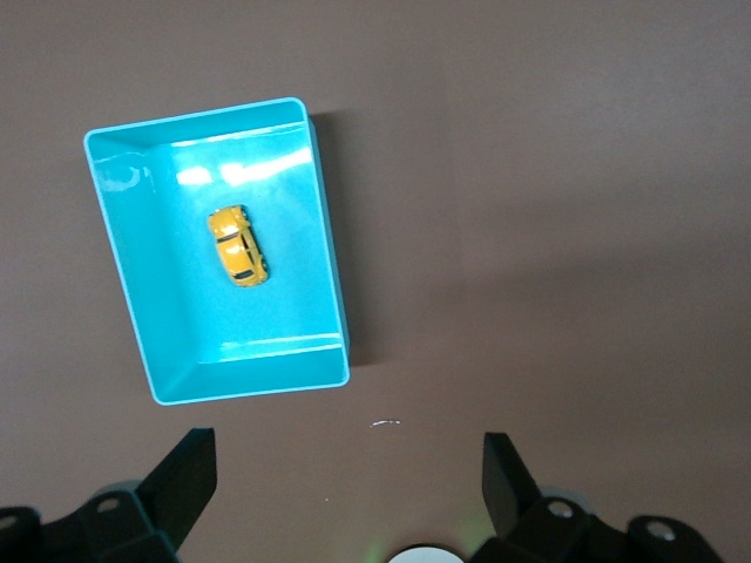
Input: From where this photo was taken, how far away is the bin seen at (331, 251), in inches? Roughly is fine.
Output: 22
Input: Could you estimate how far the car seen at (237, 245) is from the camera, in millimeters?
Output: 560
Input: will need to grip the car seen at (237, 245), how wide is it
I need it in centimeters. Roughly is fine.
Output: 5
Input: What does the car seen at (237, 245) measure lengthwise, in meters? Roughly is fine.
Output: 0.10
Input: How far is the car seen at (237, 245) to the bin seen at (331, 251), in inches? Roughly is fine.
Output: 5
